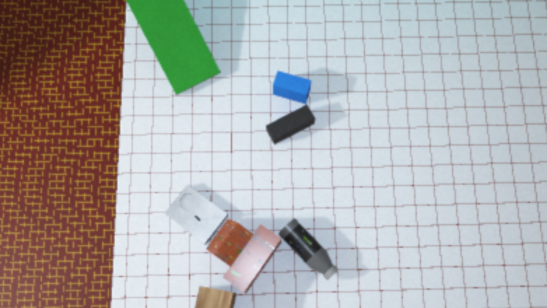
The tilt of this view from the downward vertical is 15 deg.
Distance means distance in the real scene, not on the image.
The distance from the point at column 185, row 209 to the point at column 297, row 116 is 28.7 cm.
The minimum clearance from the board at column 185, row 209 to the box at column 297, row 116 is 17.0 cm.
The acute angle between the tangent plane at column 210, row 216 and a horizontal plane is 0 deg.
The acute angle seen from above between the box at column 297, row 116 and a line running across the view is 28 deg.
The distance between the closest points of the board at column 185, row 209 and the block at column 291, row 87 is 25.6 cm.
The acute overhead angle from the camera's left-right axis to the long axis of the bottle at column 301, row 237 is 47 deg.
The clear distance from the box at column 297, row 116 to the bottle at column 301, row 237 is 15.9 cm.
